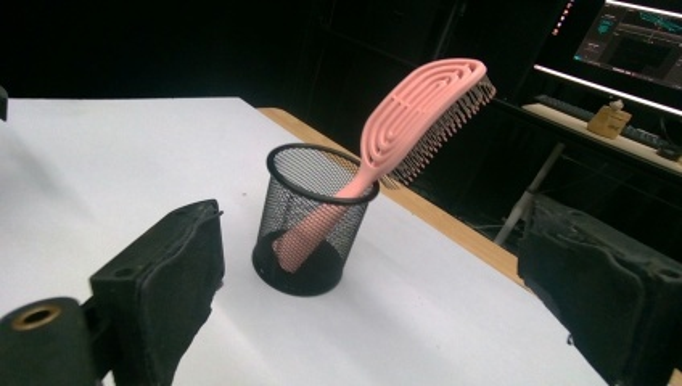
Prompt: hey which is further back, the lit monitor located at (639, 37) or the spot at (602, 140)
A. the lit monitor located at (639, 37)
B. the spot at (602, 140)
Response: A. the lit monitor located at (639, 37)

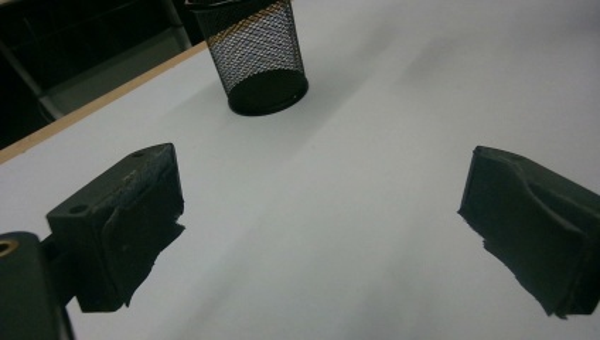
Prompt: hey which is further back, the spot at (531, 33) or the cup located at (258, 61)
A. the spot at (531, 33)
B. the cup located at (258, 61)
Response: A. the spot at (531, 33)

